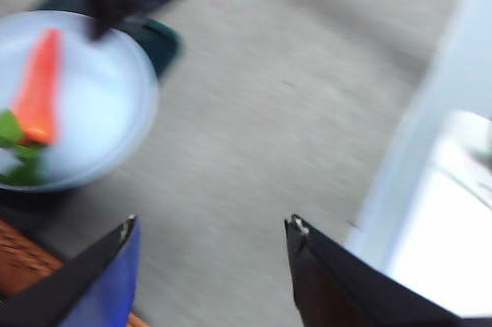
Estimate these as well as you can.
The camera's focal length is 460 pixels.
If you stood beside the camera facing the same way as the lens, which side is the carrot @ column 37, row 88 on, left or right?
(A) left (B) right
A
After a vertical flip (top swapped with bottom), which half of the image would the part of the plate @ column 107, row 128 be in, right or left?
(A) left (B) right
A
